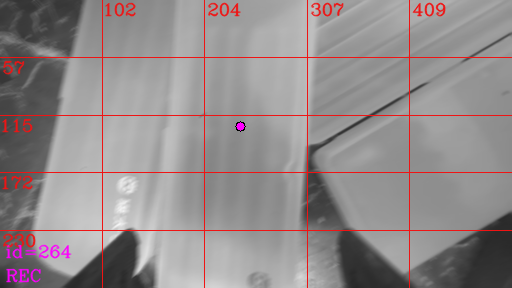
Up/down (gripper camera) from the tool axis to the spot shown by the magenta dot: up
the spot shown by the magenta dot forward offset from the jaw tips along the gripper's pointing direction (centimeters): 3.6
